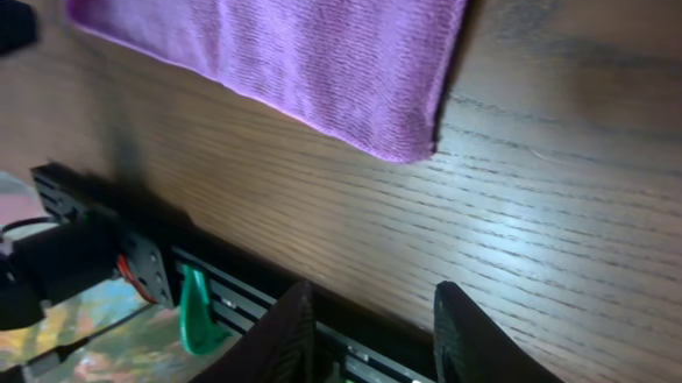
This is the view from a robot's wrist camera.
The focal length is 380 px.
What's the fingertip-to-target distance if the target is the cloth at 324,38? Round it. 5 inches
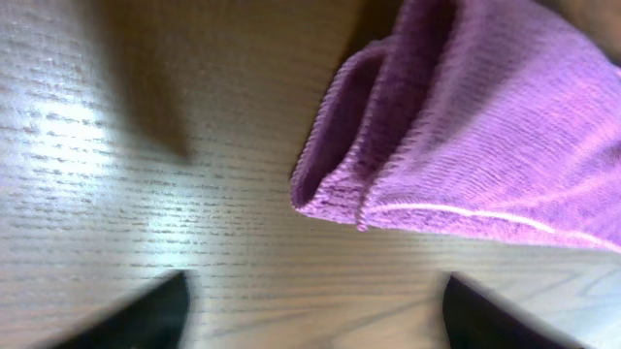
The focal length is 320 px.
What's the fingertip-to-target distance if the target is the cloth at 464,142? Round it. 3 inches
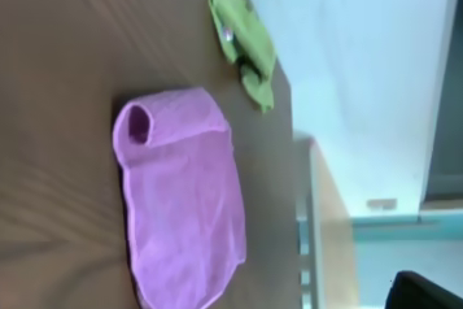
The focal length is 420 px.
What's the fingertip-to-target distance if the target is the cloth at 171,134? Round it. 11 inches
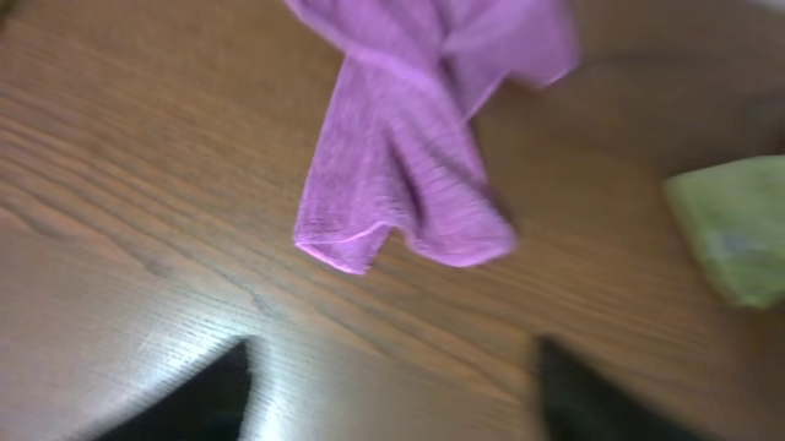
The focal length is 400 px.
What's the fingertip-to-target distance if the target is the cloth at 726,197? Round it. 12 inches
